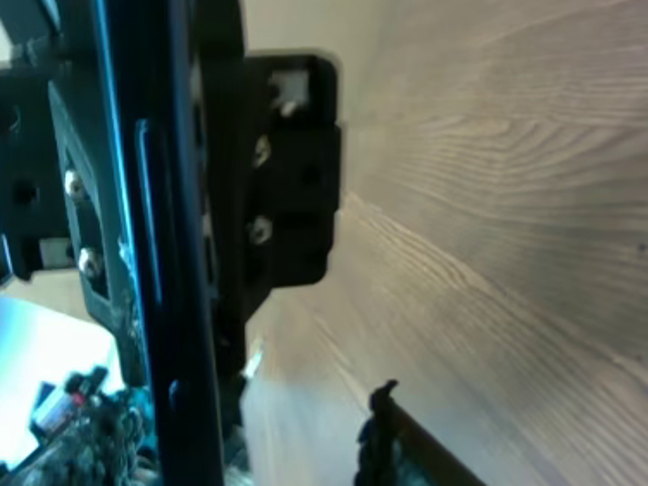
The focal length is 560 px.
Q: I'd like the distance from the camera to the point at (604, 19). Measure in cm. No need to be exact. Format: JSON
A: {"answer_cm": 40}
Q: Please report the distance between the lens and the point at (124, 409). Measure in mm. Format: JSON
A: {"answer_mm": 85}
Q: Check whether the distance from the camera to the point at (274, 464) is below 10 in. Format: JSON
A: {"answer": false}
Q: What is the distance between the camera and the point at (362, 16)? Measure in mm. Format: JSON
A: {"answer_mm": 938}
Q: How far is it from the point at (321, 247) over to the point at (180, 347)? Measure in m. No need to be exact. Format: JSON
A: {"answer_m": 0.09}
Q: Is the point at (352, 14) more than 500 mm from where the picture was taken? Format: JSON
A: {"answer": true}
